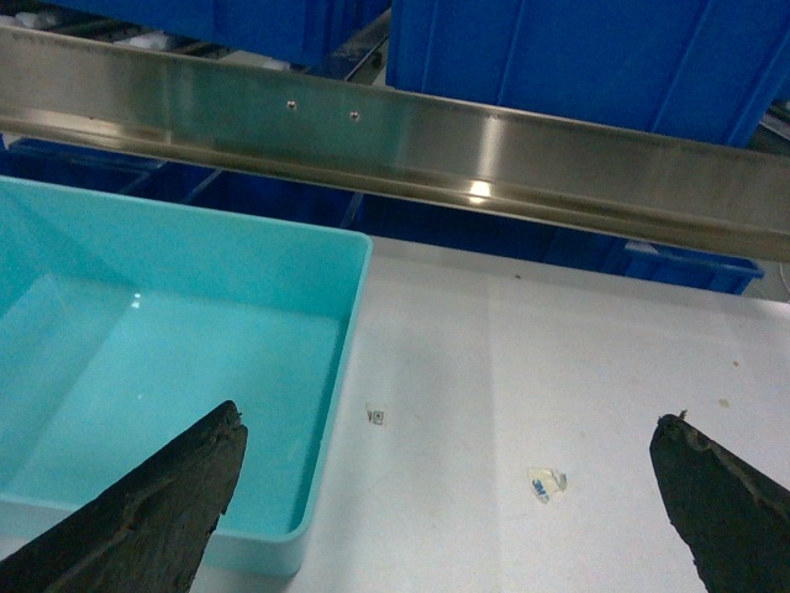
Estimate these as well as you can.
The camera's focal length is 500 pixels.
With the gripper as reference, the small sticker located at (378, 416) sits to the left.
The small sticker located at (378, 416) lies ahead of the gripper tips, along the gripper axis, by 22.4 cm.
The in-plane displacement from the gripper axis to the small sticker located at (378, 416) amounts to 3.3 cm left and 20.8 cm down.
